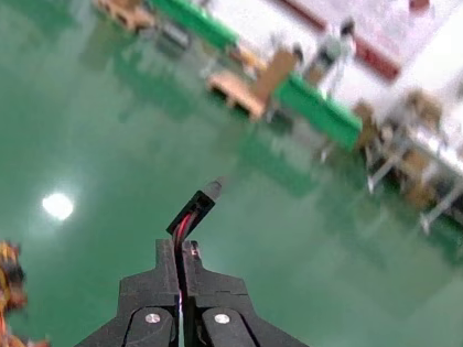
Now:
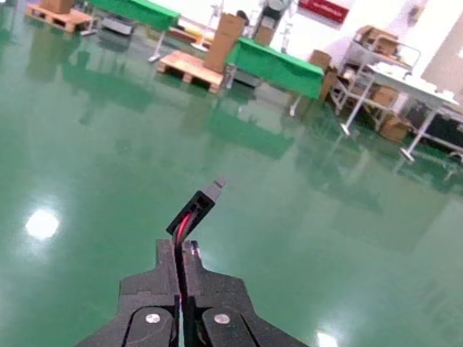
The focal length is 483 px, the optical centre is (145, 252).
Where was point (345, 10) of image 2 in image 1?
[397, 71]
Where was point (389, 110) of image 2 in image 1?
[418, 177]
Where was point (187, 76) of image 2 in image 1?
[232, 98]
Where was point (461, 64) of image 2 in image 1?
out of view
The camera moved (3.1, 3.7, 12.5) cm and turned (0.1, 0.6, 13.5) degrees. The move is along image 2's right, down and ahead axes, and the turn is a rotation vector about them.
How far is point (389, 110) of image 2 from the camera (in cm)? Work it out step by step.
Same point in image 1: (418, 177)
Lens distortion: small
Corrected for the turn = (418, 177) rotated by (-0.1, -0.6, -13.5) degrees = (387, 118)
Disparity in y = 118 - 110 = 8 px, too small to triangulate
Depth ≈ 500.5 cm
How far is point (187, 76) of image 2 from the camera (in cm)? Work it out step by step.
Same point in image 1: (232, 98)
Lens distortion: small
Corrected for the turn = (232, 98) rotated by (-0.1, -0.6, -13.5) degrees = (189, 84)
Disparity in y = 84 - 76 = 8 px, too small to triangulate
Depth ≈ 439.9 cm
